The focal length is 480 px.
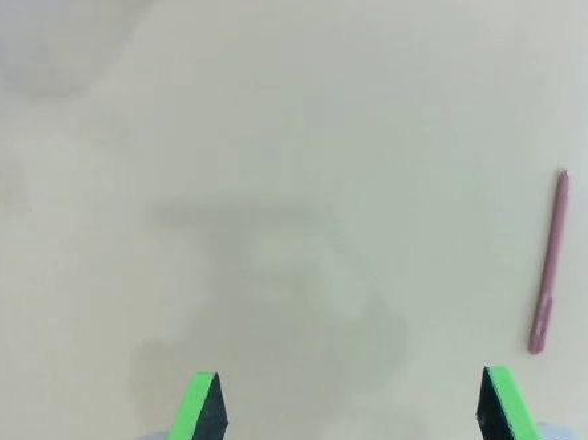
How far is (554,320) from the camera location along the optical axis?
33.2 centimetres

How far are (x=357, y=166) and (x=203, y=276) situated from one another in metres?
0.11

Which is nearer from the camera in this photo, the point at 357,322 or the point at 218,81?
the point at 218,81

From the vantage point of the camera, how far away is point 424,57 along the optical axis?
0.930 feet

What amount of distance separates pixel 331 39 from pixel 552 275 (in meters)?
0.23

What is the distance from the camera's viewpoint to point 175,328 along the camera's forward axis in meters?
0.25

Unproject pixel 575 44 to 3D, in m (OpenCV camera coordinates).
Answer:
(0.222, -0.146, 0.323)

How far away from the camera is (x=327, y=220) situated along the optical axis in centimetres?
27.2

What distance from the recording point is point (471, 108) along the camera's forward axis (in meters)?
0.30

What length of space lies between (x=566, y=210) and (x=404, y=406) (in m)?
0.19

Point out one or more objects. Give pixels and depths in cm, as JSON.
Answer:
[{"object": "red-brown pencil", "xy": [548, 264], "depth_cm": 32.2}]

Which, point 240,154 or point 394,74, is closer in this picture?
point 240,154

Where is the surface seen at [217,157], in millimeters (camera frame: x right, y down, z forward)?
(-41, -33, 252)

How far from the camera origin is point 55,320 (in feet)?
0.76

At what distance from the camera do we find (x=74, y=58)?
22.6 centimetres

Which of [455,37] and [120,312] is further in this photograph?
[455,37]

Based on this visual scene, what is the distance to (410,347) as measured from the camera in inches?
11.55

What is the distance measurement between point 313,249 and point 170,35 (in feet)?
0.47
